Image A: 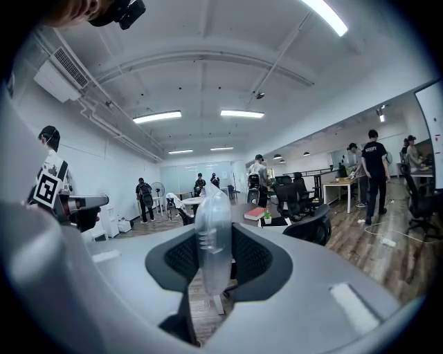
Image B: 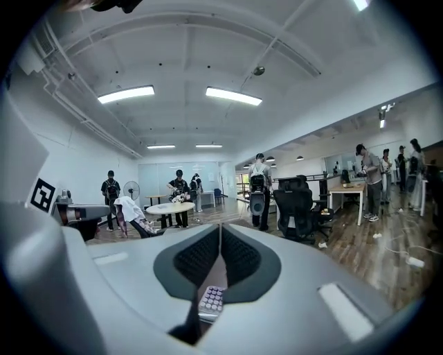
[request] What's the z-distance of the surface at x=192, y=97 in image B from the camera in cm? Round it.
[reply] roughly 264 cm
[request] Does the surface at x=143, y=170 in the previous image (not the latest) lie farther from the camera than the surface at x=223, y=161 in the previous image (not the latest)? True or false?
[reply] false
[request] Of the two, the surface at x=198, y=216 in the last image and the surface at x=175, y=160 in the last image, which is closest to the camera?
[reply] the surface at x=198, y=216 in the last image
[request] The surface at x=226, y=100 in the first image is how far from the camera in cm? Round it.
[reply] roughly 293 cm
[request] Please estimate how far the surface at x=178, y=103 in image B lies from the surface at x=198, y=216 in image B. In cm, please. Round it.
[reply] roughly 380 cm
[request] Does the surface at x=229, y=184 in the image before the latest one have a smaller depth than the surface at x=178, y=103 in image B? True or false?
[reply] false
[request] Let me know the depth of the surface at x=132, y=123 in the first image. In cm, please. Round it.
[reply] roughly 295 cm
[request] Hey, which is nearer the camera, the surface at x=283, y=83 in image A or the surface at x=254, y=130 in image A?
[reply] the surface at x=283, y=83 in image A
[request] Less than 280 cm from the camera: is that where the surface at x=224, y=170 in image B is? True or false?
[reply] false
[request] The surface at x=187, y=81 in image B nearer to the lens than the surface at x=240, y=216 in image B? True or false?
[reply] true
